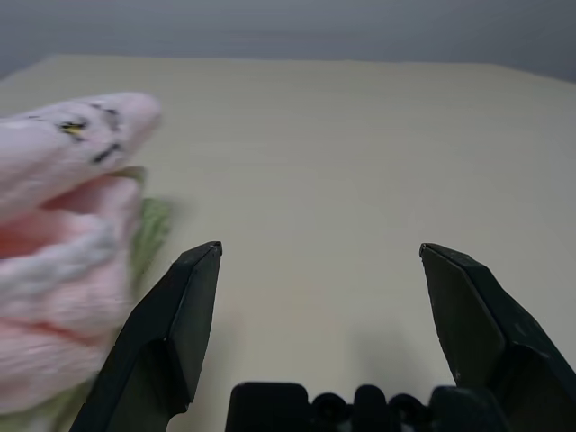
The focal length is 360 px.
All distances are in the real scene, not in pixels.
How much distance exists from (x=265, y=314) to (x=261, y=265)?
39 mm

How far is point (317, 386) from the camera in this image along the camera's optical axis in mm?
145

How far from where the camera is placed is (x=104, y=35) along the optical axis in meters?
0.794

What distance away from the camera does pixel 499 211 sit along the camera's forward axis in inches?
11.19

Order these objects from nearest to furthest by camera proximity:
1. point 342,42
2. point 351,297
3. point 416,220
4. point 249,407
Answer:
point 249,407 < point 351,297 < point 416,220 < point 342,42

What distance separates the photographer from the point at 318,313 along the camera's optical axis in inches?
7.07

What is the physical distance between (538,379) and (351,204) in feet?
0.701

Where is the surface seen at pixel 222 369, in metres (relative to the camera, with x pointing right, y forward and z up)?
(-0.027, 0.150, -0.063)

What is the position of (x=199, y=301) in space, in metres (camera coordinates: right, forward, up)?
(-0.025, 0.099, -0.023)

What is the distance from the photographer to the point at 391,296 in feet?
0.635

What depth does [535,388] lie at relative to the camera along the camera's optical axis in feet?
0.235

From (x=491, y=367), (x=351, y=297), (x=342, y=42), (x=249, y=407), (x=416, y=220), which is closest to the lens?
(x=249, y=407)

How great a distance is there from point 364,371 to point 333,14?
2.793ft

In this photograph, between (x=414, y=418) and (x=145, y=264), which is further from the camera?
(x=145, y=264)

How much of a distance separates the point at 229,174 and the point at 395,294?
0.182 metres

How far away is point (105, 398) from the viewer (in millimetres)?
62

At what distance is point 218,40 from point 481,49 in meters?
0.652

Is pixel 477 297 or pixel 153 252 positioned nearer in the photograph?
pixel 477 297

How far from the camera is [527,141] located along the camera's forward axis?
45.2cm

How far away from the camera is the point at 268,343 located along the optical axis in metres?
0.163

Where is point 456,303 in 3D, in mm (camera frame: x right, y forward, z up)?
(46, 96, -23)

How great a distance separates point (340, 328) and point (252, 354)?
4.4 centimetres

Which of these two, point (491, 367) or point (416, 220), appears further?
point (416, 220)
